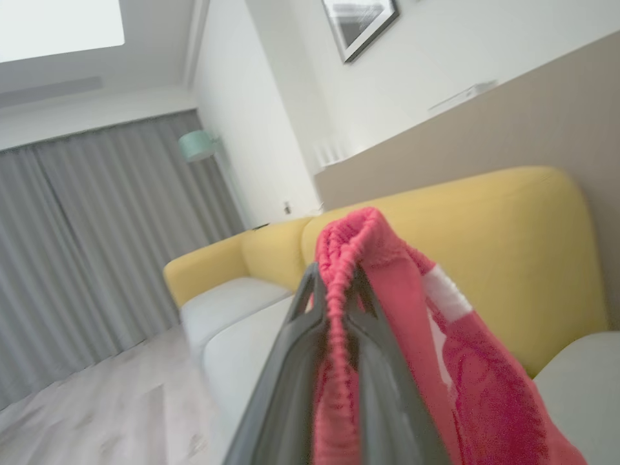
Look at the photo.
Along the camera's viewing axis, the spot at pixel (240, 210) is 3.51 m out.
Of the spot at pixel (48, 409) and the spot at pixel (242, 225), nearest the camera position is the spot at pixel (48, 409).
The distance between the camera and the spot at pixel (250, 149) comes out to 2.59 m.
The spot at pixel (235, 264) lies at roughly 2.69 m from the camera.
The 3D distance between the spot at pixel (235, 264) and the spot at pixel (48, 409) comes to 1.65 m.
